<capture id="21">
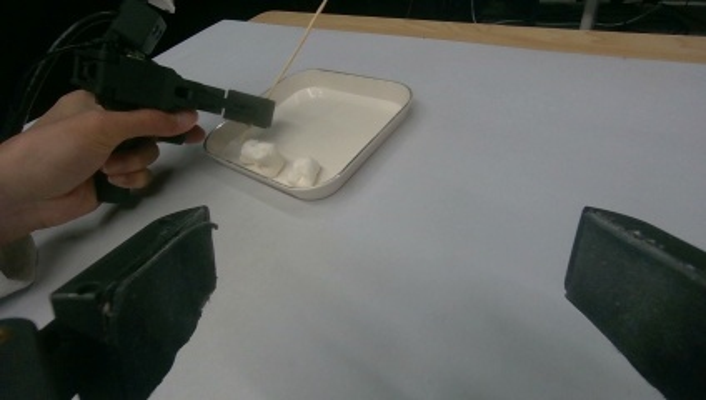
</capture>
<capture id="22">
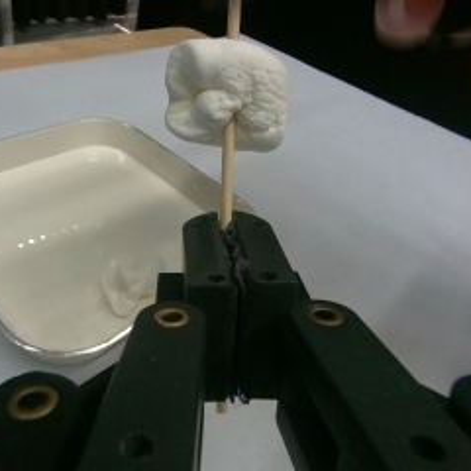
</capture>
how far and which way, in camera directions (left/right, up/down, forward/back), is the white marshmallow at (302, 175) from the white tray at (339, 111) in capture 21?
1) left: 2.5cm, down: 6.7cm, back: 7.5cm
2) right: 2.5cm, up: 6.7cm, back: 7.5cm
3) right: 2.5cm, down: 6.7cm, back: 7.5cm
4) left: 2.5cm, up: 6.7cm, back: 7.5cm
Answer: 1
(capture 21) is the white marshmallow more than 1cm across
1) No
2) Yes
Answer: 2
